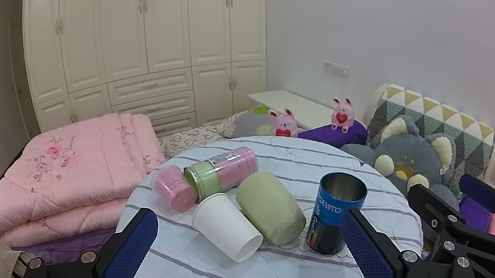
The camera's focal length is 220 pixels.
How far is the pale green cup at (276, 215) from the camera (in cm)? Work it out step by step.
Real size: about 12.1 cm
Edge pixels: (245, 178), (296, 238)
Size in pixels = sqrt((296 - 245)^2 + (238 - 178)^2) = 79 px
Distance = focal length * real size / size in pixels = 220 * 12.1 / 79 = 33.7 cm
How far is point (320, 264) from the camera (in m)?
0.27
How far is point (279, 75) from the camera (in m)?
2.07
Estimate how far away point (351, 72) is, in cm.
129.9
